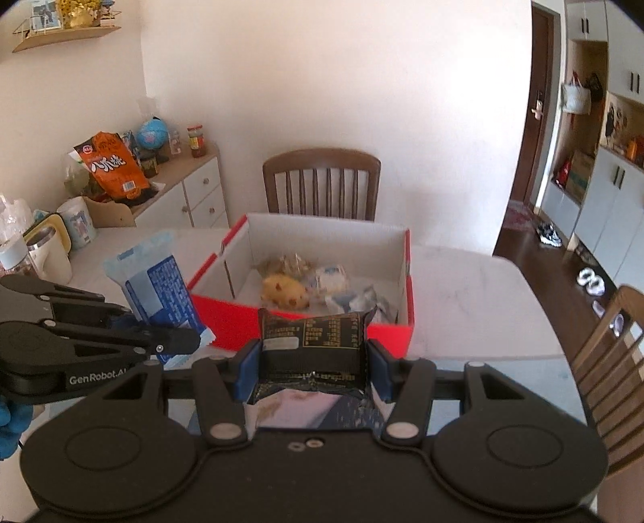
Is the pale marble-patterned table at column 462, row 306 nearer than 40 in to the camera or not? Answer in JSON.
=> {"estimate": true}
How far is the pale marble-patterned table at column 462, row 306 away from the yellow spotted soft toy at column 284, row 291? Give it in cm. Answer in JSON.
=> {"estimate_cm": 29.3}
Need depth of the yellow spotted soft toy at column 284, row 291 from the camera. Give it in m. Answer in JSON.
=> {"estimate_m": 0.440}
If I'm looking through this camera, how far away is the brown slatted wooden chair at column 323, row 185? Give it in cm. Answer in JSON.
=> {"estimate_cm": 116.1}
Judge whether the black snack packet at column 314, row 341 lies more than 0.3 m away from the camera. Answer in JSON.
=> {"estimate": false}
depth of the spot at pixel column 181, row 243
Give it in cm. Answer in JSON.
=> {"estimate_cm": 63.2}
